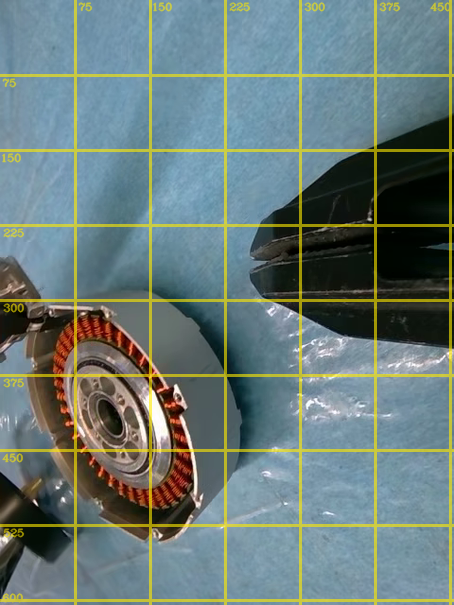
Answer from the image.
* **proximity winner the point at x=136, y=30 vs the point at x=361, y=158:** the point at x=361, y=158
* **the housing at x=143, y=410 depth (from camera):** 12.7 cm
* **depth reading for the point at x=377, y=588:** 12.0 cm
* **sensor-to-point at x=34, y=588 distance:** 31.5 cm
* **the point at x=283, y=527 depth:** 13.7 cm
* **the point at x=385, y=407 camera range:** 10.4 cm
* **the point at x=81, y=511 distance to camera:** 23.0 cm
